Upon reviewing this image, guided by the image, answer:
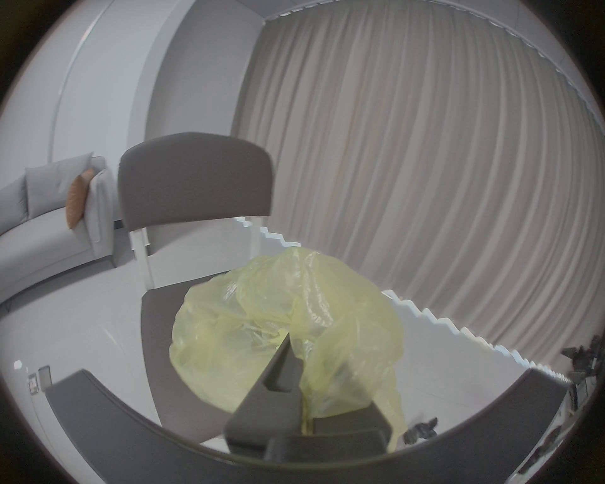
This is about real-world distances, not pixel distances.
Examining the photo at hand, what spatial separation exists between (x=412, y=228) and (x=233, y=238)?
61.41 inches

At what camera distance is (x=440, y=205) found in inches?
36.04

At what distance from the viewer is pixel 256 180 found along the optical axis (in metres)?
0.410

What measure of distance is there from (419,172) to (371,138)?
433 millimetres

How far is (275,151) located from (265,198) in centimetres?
131.8

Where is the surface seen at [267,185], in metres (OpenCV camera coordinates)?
(-0.099, -0.163, 0.437)

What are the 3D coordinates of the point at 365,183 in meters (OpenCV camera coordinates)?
(0.474, -0.457, 1.151)

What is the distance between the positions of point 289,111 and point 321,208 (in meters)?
1.030

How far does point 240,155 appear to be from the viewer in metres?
0.361

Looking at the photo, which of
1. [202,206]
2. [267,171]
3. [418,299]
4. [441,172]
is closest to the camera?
[202,206]

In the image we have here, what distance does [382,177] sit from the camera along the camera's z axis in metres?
1.078

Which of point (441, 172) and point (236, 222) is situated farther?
point (236, 222)

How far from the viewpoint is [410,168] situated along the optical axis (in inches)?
37.20

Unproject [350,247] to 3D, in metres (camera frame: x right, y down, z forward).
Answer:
(0.382, 0.035, 1.300)

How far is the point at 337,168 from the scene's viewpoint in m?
1.265

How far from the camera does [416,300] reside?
1.122m

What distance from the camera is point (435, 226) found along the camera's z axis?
94.6cm

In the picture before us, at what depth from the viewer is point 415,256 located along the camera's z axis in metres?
1.092

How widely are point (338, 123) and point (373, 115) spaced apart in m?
0.279

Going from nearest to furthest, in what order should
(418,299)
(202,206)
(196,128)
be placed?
(202,206) → (418,299) → (196,128)

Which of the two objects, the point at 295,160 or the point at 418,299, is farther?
the point at 295,160

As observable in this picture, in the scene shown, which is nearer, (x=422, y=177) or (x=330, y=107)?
(x=422, y=177)

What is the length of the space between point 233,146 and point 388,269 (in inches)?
49.50
